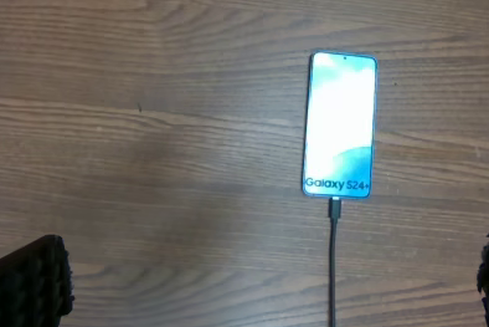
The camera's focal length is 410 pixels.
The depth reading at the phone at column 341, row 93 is 448 mm.
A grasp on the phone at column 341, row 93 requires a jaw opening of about 76 mm.
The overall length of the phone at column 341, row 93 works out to 157 mm.
